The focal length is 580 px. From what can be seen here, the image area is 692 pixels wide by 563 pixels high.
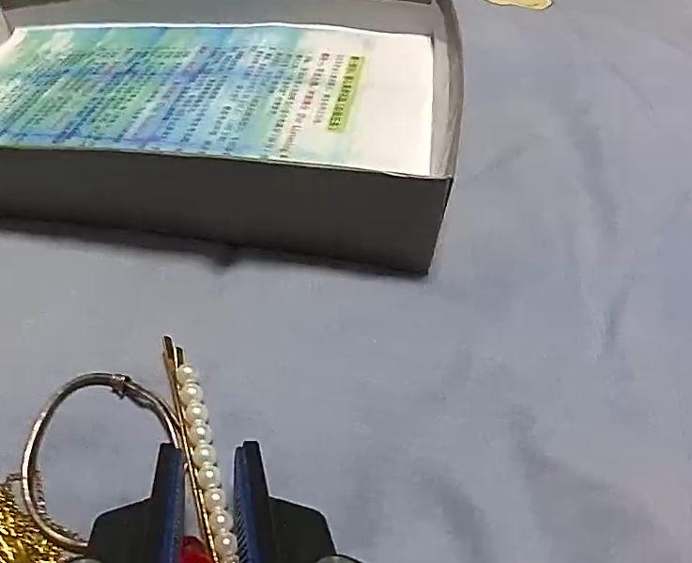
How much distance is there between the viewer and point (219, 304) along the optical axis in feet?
0.548

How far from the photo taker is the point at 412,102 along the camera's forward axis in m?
0.254

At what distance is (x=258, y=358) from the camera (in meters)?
0.154

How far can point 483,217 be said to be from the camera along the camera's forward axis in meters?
0.203

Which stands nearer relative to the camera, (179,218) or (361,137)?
(179,218)

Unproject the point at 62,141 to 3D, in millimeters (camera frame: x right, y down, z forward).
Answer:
(-124, -65, 231)

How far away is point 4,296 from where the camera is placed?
166mm

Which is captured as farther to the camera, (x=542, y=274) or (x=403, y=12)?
(x=403, y=12)

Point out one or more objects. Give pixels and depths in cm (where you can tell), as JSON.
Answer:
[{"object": "pearl hair clip", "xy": [197, 408], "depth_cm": 13.8}, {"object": "silver hoop", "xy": [70, 403]}]

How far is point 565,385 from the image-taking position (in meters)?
0.154

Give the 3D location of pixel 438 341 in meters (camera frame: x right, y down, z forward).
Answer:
(0.026, 0.016, 0.161)

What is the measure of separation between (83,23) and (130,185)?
0.732 feet

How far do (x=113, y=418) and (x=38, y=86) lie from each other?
22.0 cm

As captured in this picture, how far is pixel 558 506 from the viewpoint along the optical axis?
129mm

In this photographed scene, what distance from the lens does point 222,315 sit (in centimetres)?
16.4

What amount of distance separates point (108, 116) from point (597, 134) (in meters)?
0.230

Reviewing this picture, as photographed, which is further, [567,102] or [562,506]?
[567,102]

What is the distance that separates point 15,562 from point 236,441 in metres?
0.066
